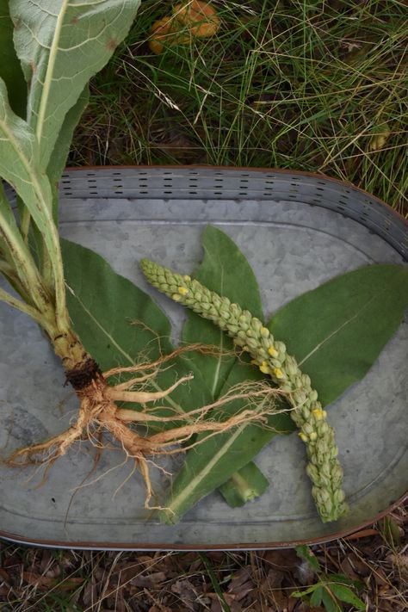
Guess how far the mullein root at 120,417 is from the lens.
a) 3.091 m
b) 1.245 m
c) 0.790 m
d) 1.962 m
c

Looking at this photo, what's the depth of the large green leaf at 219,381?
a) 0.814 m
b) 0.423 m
a

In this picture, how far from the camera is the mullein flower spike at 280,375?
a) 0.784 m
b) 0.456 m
a

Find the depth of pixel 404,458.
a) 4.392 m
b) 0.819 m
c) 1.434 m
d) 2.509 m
b

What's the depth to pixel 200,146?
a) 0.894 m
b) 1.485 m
a

